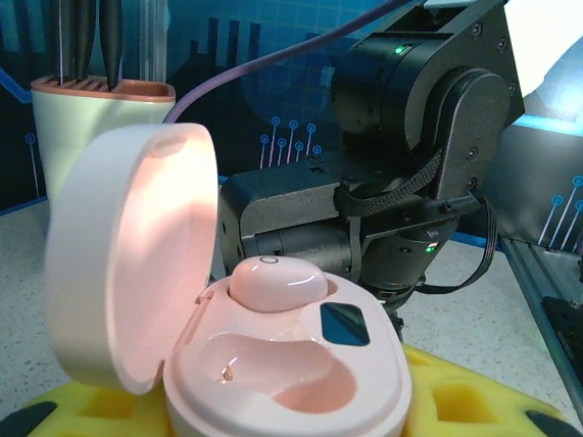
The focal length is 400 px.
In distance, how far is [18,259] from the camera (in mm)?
446

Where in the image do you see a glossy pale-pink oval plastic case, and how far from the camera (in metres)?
(293, 384), 0.060 metres

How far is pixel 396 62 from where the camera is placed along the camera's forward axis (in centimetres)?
17.8

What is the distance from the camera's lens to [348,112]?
0.694ft

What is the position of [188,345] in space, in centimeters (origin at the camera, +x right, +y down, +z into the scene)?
(-1.7, 2.1, 6.4)

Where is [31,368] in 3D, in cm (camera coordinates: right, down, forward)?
(-20.9, 12.0, 31.1)

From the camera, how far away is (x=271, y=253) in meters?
0.18

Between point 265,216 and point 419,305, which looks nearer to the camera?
point 265,216

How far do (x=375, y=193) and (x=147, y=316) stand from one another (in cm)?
13.8

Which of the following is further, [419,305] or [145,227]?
[419,305]

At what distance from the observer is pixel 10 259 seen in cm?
44.4

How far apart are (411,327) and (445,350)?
0.04 m

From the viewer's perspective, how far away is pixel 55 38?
384 mm

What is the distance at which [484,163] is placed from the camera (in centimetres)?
18.0

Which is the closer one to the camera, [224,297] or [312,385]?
[312,385]

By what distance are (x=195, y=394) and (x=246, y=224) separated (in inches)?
4.89

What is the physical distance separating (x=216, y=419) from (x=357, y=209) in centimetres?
13.9

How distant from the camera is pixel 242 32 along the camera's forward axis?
74.5 centimetres
